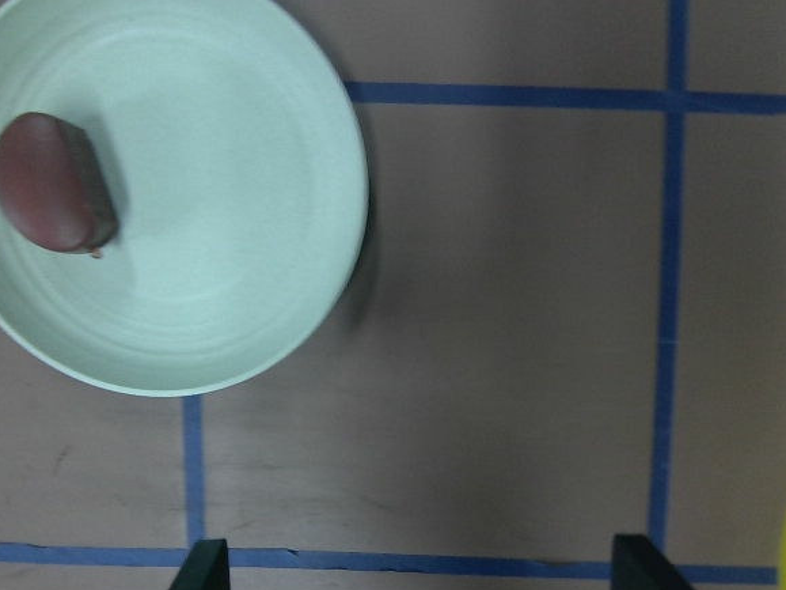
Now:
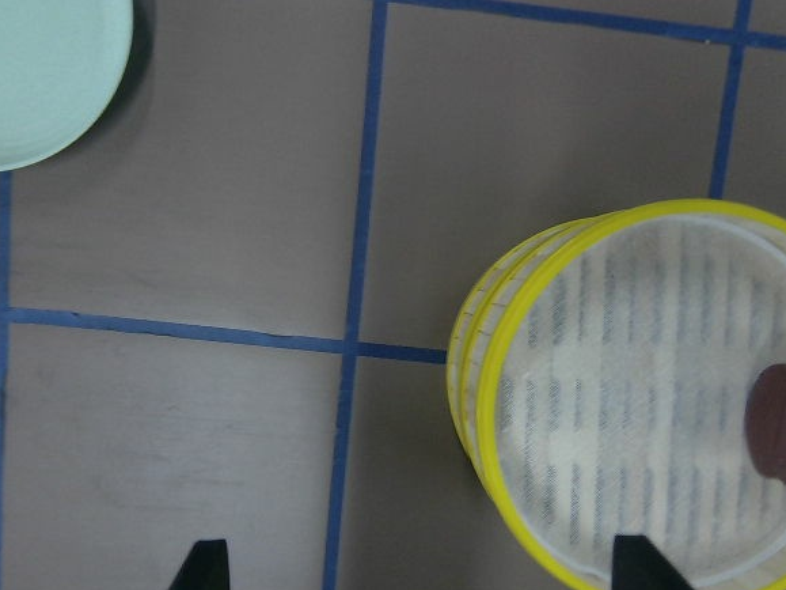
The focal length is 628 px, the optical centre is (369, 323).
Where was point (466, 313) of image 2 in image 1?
out of view
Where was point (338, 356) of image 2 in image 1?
hidden
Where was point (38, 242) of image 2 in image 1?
[241, 464]
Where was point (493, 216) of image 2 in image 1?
out of view
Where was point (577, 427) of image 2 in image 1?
out of view
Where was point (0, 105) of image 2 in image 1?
[184, 293]
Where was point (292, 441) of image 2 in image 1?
out of view
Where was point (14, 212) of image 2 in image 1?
[208, 428]
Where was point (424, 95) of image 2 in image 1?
[749, 238]
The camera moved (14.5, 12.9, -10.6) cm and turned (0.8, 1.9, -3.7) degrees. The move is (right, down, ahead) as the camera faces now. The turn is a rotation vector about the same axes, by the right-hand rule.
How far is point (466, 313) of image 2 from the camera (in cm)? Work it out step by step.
Same point in image 1: out of view, so can't triangulate
Depth by eye ~ 40.9 cm
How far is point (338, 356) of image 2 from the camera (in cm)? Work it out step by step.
Same point in image 1: hidden, so can't triangulate
Depth by eye ~ 44.1 cm
